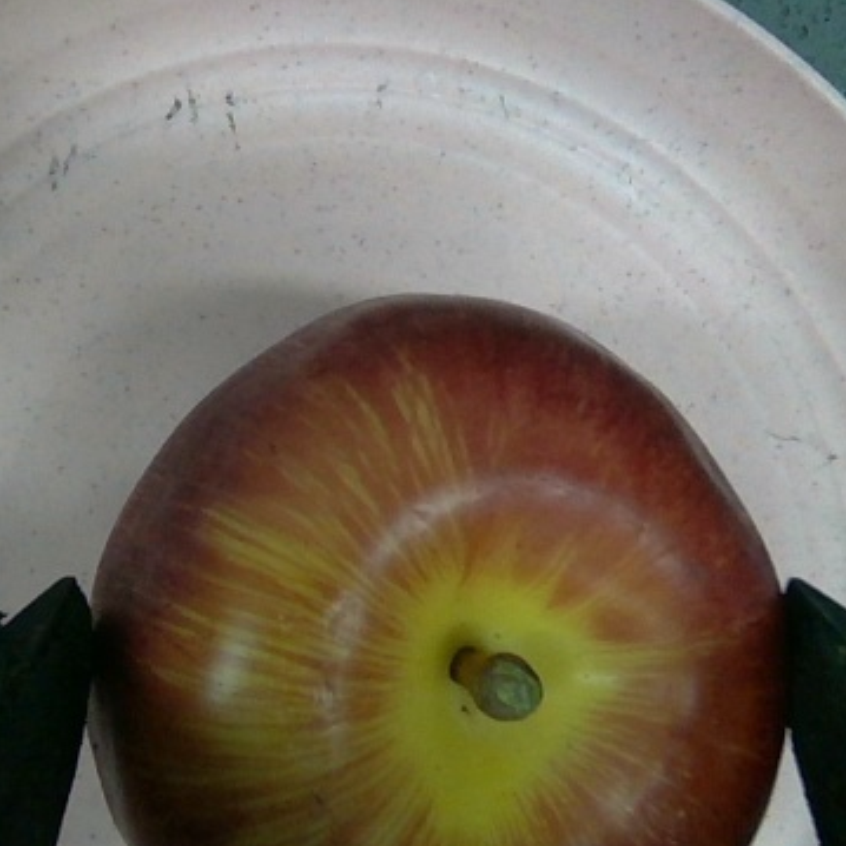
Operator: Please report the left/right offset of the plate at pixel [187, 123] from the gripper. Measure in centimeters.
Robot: Centering the tool tip on the plate at pixel [187, 123] calls for a sideways translation of 3.4 cm left.
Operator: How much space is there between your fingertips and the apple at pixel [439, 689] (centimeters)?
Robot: Measured at the fingertips, my distance to the apple at pixel [439, 689] is 1.7 cm.
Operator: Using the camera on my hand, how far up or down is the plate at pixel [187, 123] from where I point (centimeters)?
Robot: Seen from the wrist camera, the plate at pixel [187, 123] sits off the gripper axis vertically, at 3.5 cm up.
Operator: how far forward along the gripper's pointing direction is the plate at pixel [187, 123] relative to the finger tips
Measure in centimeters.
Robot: The remaining forward travel before the fingers are even with the plate at pixel [187, 123] is 8.0 cm.
